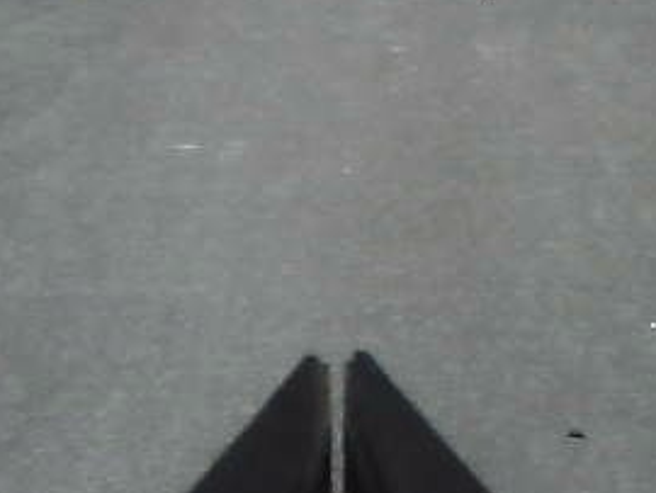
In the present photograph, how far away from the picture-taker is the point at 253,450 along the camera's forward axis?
3.98 inches

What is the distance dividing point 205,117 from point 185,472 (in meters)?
0.151

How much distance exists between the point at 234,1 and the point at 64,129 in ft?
0.360

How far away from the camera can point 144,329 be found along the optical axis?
29.9 centimetres

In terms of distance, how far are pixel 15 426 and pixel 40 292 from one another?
47 millimetres

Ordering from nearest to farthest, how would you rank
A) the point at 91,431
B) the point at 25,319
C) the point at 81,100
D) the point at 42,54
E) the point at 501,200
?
the point at 91,431, the point at 25,319, the point at 501,200, the point at 81,100, the point at 42,54

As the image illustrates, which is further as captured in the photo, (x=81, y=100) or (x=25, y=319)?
(x=81, y=100)

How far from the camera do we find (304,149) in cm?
36.5

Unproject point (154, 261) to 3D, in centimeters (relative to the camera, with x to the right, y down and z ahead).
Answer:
(-5.0, 0.4, 32.2)

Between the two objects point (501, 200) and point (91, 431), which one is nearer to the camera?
point (91, 431)

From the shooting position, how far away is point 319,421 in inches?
4.27

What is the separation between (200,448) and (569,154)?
0.164m

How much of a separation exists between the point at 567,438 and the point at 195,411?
9.0 centimetres

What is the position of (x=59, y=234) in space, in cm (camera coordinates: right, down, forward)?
(-8.0, -0.4, 33.0)

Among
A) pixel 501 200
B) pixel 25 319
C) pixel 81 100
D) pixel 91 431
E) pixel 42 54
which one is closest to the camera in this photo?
pixel 91 431

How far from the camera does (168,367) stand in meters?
0.289

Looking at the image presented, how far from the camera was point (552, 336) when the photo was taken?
0.298 m

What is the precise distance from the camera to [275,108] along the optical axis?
1.263ft

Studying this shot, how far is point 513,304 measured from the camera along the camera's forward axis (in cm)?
30.7

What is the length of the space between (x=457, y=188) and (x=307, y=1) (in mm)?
140

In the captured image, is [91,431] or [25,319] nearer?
[91,431]

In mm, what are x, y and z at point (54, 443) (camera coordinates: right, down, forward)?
(-65, 46, 270)

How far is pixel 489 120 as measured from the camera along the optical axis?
0.378 meters
